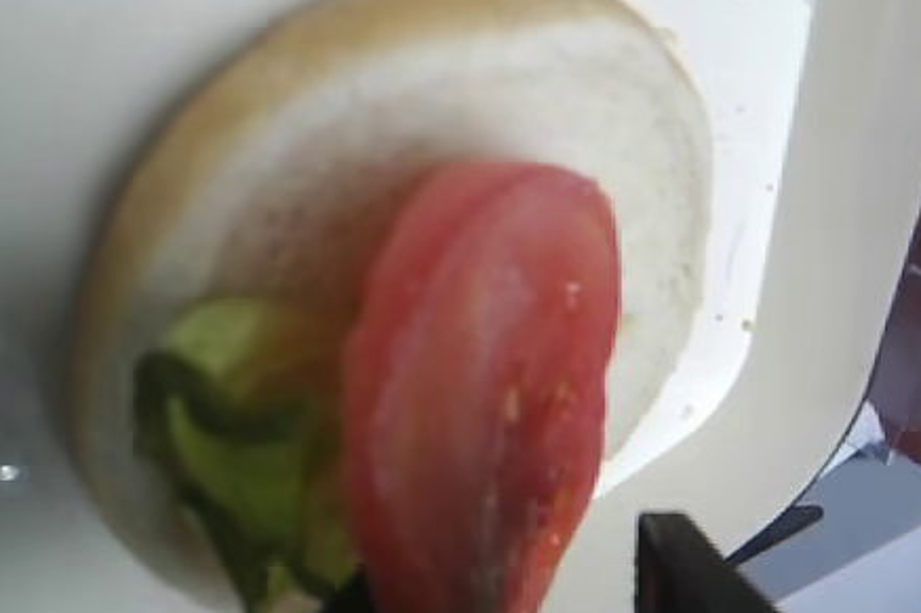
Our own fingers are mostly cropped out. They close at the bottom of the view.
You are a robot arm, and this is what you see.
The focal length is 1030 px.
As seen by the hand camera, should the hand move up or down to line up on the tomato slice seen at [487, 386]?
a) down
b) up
b)
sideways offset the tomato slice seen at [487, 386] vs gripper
Left: 0.6 centimetres
